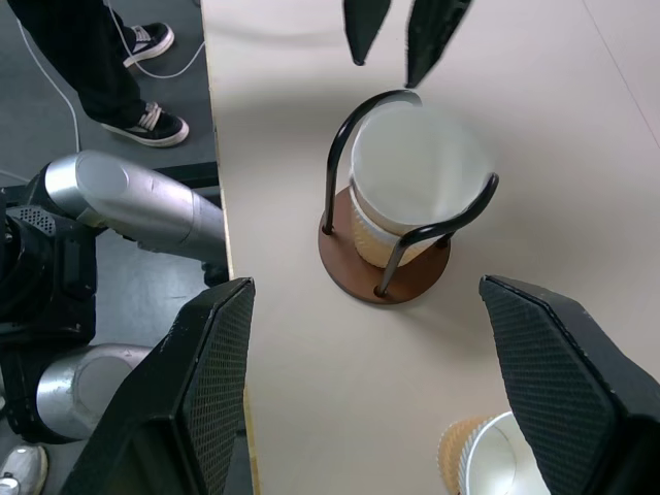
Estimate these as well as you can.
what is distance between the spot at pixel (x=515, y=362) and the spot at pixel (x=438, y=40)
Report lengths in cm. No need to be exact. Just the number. 13
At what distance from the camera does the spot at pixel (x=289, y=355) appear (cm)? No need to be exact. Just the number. 30
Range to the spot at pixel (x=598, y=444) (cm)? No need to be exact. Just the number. 6
